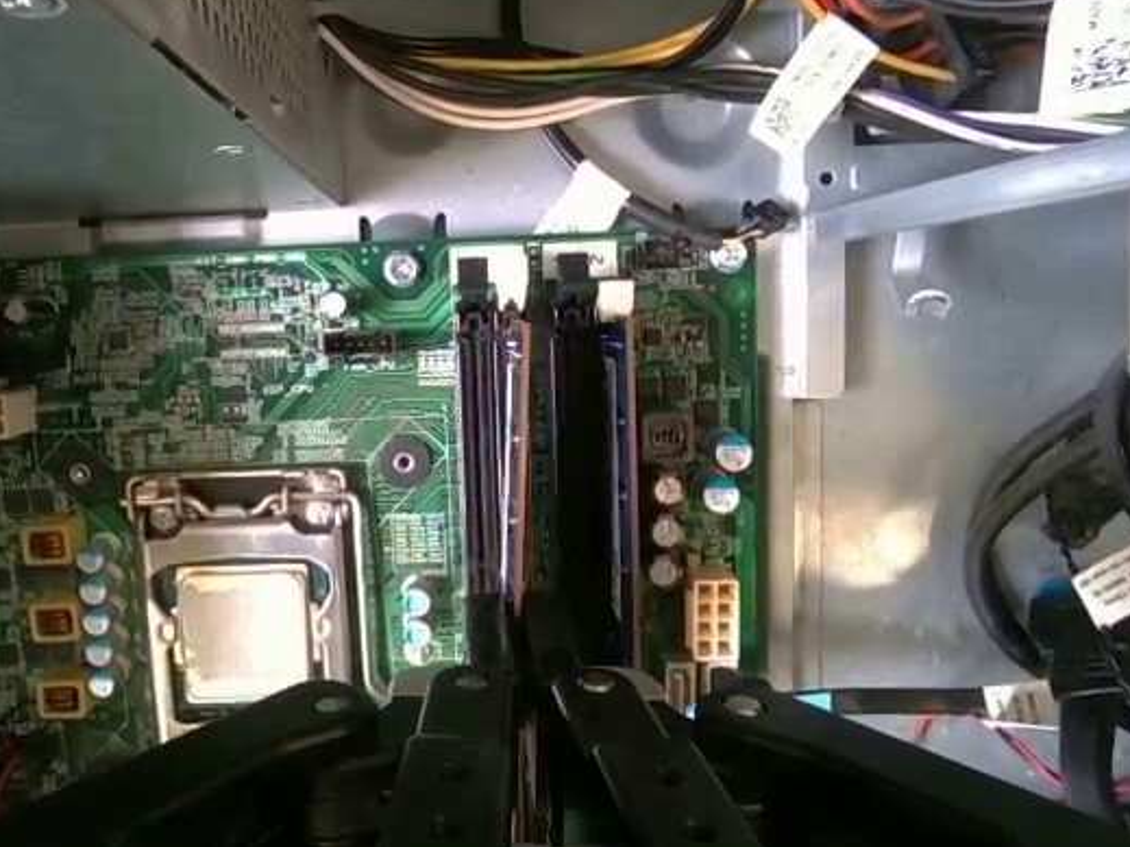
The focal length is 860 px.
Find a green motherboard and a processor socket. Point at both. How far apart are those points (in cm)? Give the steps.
Green motherboard: at (79, 504), depth: about 19.8 cm
Processor socket: at (253, 551), depth: about 19.5 cm
Offset across the image: about 4.2 cm
Depth offset = 19.8 - 19.5 = 0.3 cm
Distance = sqrt(offset across the image^2 + depth offset^2) = sqrt(4.2^2 + 0.3^2) = 4.2 cm
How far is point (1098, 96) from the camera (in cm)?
8.8
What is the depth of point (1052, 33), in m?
0.09
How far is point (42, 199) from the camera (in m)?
0.17
